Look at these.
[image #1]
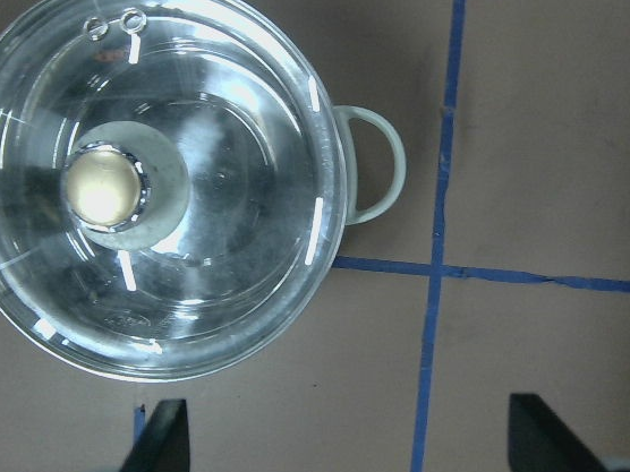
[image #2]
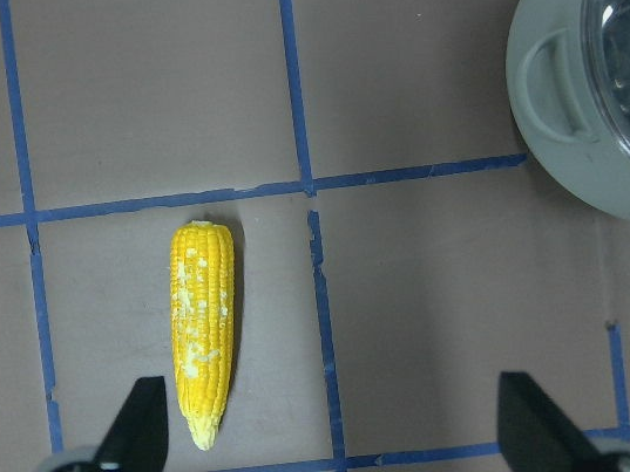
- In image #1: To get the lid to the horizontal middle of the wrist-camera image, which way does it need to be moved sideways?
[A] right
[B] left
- A
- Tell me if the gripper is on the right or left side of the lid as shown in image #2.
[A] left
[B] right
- A
